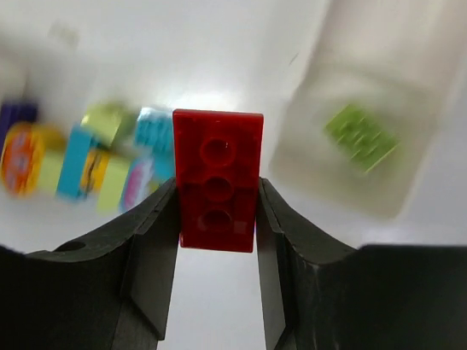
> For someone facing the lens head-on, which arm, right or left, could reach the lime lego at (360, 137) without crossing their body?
left
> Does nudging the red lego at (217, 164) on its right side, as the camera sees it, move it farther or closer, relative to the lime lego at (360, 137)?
farther
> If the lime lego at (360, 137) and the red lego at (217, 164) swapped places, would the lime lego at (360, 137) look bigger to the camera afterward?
yes
